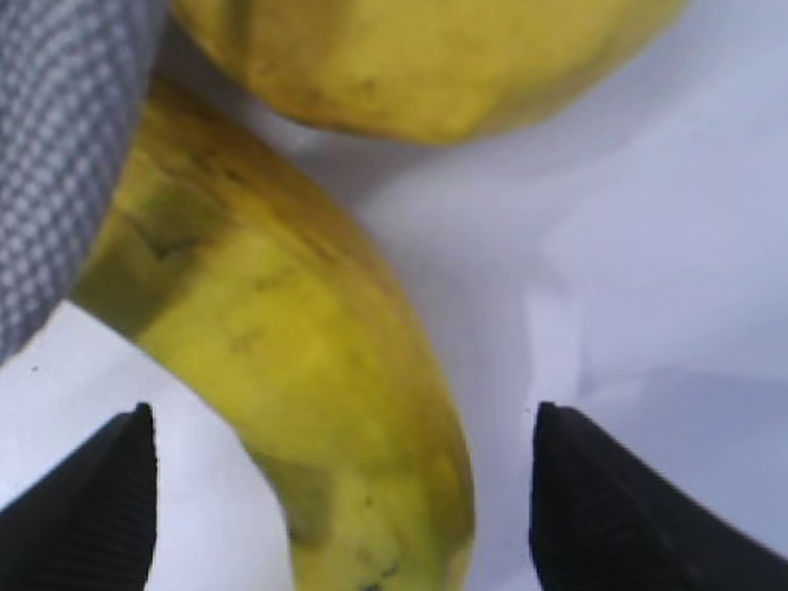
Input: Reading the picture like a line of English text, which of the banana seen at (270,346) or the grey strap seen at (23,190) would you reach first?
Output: The grey strap
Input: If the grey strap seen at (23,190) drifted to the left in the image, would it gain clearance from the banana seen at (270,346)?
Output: Yes
